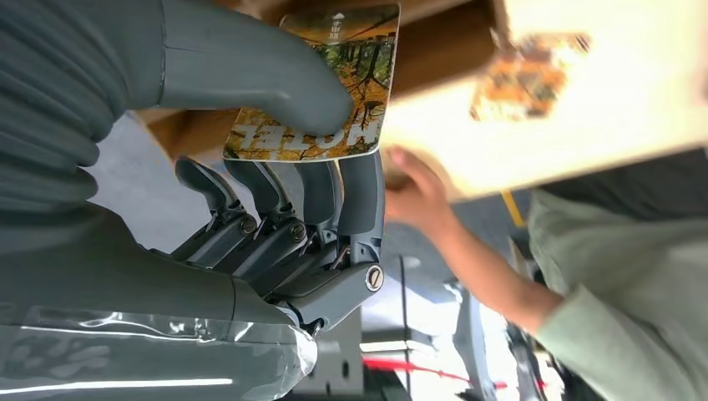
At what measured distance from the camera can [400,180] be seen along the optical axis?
47.0cm

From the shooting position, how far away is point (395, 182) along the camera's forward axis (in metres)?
0.474

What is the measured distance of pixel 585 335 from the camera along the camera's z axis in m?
0.461

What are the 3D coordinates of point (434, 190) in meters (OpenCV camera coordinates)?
(0.105, -0.018, 0.461)

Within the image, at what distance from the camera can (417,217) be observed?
1.550 feet

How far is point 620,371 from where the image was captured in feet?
1.482

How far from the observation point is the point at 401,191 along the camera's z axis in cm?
45.9

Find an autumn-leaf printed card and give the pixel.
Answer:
[371, 82]

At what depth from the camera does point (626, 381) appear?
17.71 inches

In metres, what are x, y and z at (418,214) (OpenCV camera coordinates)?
(0.086, 0.012, 0.470)

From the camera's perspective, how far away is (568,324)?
0.467 metres
